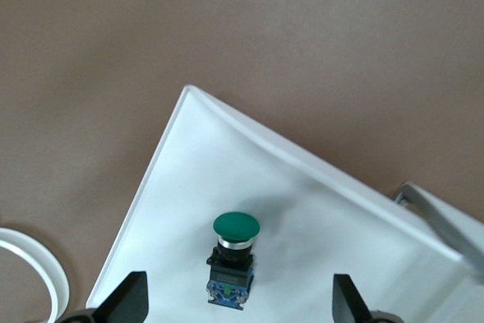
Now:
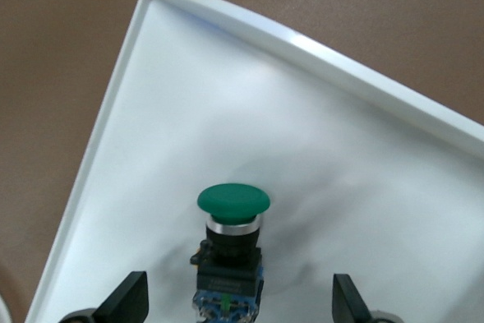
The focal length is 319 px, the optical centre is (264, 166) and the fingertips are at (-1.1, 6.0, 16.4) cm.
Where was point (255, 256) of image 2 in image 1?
[248, 261]
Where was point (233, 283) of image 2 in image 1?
[233, 278]
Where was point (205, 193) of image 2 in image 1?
[218, 220]
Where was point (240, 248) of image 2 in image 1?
[238, 257]
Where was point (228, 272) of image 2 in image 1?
[230, 271]
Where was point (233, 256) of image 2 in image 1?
[234, 261]
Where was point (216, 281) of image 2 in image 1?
[222, 276]
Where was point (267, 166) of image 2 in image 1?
[260, 202]
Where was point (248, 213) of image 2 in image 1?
[245, 236]
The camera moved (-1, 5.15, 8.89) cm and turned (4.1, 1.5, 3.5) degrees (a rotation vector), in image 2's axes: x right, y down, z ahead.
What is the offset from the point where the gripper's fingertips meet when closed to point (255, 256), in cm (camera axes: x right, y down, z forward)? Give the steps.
Match in image 1: (248, 261)
Lens distortion: small
With the camera's turn undone = (248, 261) rotated by (-4.1, -1.5, -3.5) degrees = (246, 288)
Disparity in y = 288 - 256 = 32 px
Pixels from centre = 288 - 166 = 122 px
Depth = (focal length * move down - pixels from centre * move ahead) / disparity = (319 * 5.15 - 122 * 8.89) / 32 = (1642.85 - 1084.58) / 32 = 558.27 / 32 = 17.4 cm
Right of the camera = (x - centre x) * depth / focal length = (255 - 264) * 17.4 / 319 = -0.5 cm
Down from the camera = (y - centre y) * depth / focal length = (256 - 166) * 17.4 / 319 = 4.9 cm
Offset = (right, down, depth) - fingertips = (-0.5, 4.9, 17.4) - (-1.1, 6.0, 16.4) = (0.6, -1.1, 1.0) cm
Between the fingers? maybe
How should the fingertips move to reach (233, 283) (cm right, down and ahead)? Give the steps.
Match in image 1: (233, 278)
Lens distortion: small
With the camera's turn undone = (233, 278) rotated by (-4.1, -1.5, -3.5) degrees = (231, 307)
Disparity in y = 307 - 283 = 24 px
Pixels from centre = 307 - 166 = 141 px
Depth = (focal length * move down - pixels from centre * move ahead) / disparity = (319 * 5.15 - 141 * 8.89) / 24 = (1642.85 - 1253.49) / 24 = 389.36 / 24 = 16.2 cm
Right of the camera = (x - centre x) * depth / focal length = (233 - 264) * 16.2 / 319 = -1.6 cm
Down from the camera = (y - centre y) * depth / focal length = (283 - 166) * 16.2 / 319 = 5.9 cm
Offset = (right, down, depth) - fingertips = (-1.6, 5.9, 16.2) - (-1.1, 6.0, 16.4) = (-0.5, -0.1, -0.2) cm
Between the fingers? yes
